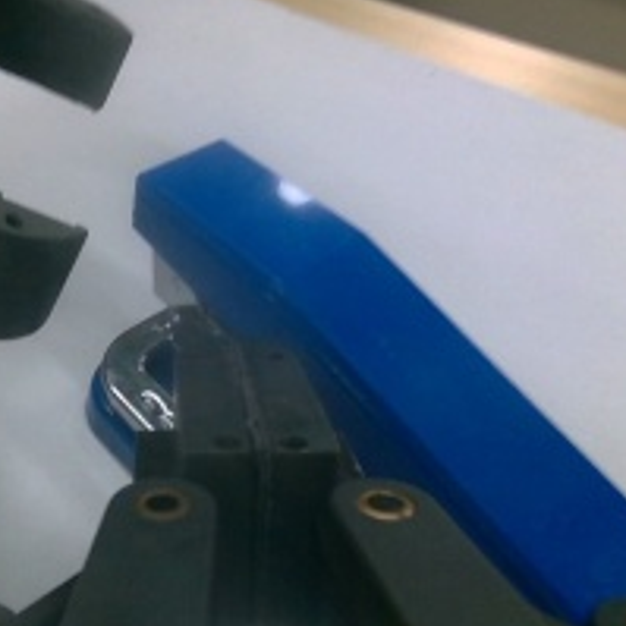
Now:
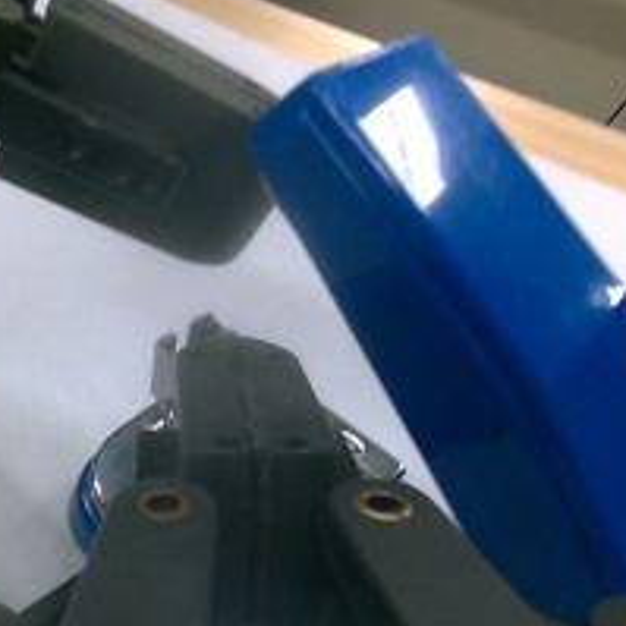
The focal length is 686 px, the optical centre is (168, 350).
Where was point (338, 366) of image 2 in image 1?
hidden
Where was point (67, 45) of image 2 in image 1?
moved
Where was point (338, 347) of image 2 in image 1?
hidden
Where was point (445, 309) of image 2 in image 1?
moved
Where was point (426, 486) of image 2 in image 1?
hidden
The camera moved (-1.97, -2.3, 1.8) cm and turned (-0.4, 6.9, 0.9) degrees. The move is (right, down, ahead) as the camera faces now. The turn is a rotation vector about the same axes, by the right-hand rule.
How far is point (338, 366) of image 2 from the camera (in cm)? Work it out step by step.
Same point in image 1: hidden, so can't triangulate
Estimated depth ≈ 17.9 cm
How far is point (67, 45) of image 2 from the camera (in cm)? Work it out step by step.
Same point in image 1: it moved, so can't triangulate
Estimated depth ≈ 8.1 cm
